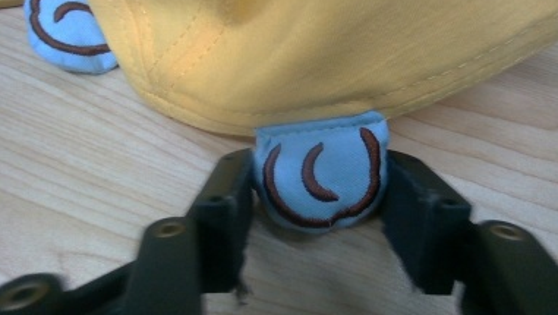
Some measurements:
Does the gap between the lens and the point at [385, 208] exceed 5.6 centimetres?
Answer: Yes.
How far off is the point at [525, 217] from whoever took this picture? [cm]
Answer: That's 10.8 centimetres.
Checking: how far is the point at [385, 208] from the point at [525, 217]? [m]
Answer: Estimated: 0.058 metres.
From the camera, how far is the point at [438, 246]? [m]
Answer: Close to 0.070 metres.
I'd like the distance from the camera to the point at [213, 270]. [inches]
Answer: About 2.9 inches from the camera.
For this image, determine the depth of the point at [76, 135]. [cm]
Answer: About 12.6 centimetres from the camera.
